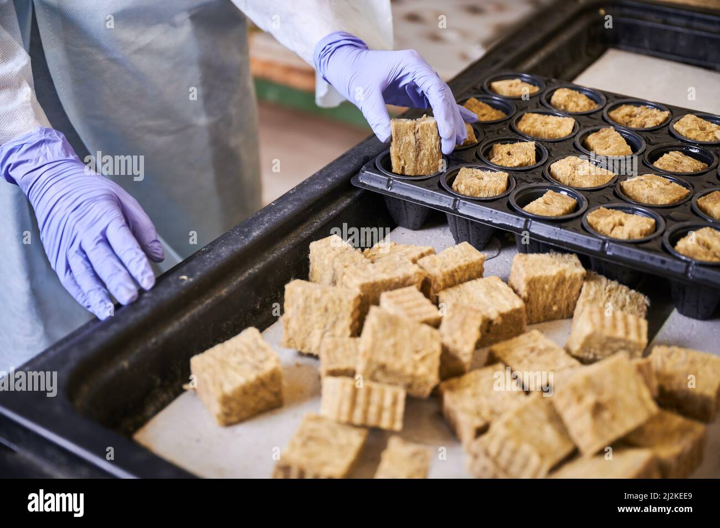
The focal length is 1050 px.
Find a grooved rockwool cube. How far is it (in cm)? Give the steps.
Pixel: (603, 403)
Opposite edges: (566, 426), (642, 379)
Apparent span = sqrt((642 - 566)**2 + (426 - 379)**2) = 89 px
Actual span ~ 4.8 cm
Distance from the camera = focal length * actual span / apparent span = 1050 * 4.8 / 89 = 56.6 cm
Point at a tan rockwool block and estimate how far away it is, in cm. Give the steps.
Pixel: (520, 444)
Opposite edges: (468, 468), (562, 423)
Apparent span = sqrt((562 - 468)**2 + (468 - 423)**2) = 104 px
Actual span ~ 5.6 cm
Distance from the camera = focal length * actual span / apparent span = 1050 * 5.6 / 104 = 56.5 cm
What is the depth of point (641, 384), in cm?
57.2
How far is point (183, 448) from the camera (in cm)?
60.1
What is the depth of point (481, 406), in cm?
59.8
